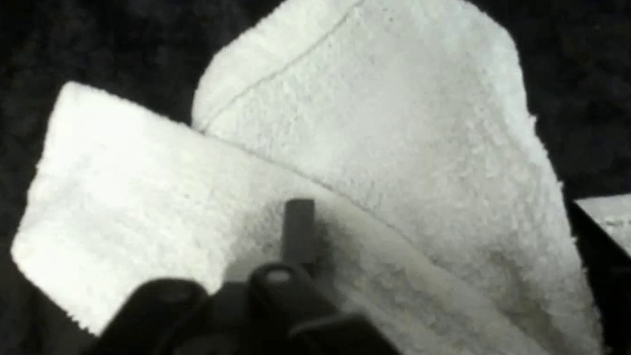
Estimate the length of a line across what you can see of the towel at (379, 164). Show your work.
Actual size ≈ 12.6 cm
Edge pixels: (49, 122), (561, 188)
Size in pixels = √((561 - 49)² + (188 - 122)²) = 516 px
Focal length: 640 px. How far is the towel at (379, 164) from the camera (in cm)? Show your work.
Depth = focal length · actual size / size in pixels = 640 · 12.6 / 516 = 15.6 cm
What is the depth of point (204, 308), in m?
0.114
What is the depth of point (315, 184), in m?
0.144
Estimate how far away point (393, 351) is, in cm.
9.4
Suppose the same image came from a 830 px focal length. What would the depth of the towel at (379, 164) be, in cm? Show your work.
Depth = focal length · actual size / size in pixels = 830 · 12.6 / 516 = 20.3 cm
